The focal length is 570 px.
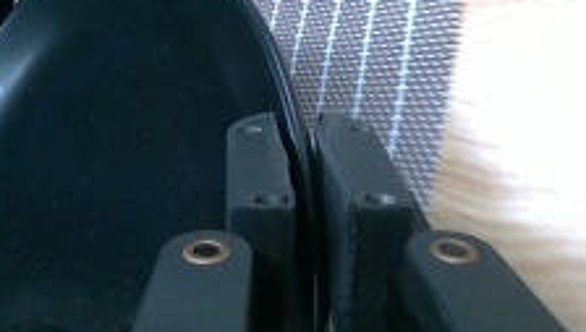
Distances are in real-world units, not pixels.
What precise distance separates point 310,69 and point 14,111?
125mm

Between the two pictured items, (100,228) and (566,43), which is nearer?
(566,43)

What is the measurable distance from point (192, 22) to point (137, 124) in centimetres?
3.9

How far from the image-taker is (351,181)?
0.082 m

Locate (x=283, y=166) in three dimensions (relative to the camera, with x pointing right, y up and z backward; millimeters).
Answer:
(-2, 0, -87)

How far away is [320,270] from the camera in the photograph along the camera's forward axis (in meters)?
0.090

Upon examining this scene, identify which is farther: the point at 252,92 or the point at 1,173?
the point at 1,173

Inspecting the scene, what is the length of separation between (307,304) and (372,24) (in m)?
0.092

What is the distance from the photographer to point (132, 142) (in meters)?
0.181

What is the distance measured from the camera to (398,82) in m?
0.146

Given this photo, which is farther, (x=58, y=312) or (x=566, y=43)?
(x=58, y=312)

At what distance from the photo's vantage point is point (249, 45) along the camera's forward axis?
0.441ft

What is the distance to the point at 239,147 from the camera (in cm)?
9.2

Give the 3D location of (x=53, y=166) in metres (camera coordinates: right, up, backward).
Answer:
(-0.089, 0.000, -0.205)

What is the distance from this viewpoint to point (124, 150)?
0.602ft

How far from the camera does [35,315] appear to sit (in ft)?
0.629

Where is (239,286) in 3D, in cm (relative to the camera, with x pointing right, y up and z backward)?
(-0.6, -1.3, -6.4)

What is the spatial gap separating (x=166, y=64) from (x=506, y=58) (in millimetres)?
98

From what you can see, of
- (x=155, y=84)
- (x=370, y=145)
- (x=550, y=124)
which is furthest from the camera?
(x=155, y=84)

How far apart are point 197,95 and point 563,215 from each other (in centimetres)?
9.7

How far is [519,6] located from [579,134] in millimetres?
33

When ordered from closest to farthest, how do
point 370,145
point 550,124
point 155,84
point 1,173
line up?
point 370,145, point 550,124, point 155,84, point 1,173

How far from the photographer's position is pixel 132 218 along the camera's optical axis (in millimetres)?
175
